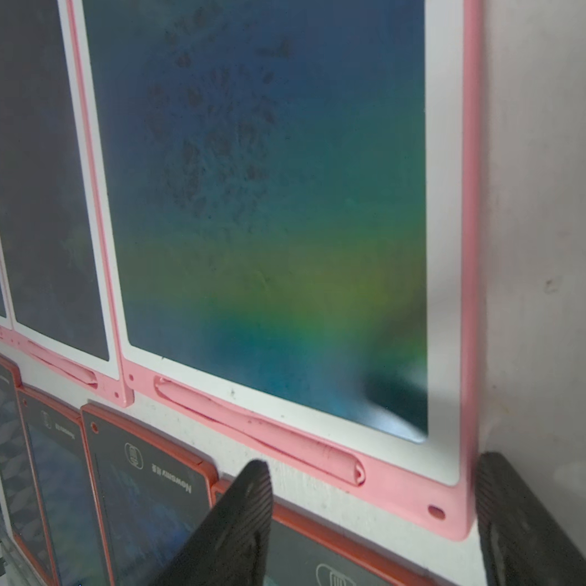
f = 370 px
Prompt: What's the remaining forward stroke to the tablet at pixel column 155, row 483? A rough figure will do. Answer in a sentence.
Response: In the gripper's forward direction, the gap from the tips to the tablet at pixel column 155, row 483 measures 5 centimetres.

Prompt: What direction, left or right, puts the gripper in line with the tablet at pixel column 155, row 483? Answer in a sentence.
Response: The lateral correction needed for the tablet at pixel column 155, row 483 is to the left.

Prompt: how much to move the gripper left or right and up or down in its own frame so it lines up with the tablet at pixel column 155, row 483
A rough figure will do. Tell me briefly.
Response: Move 9 centimetres to the left and 8 centimetres down.

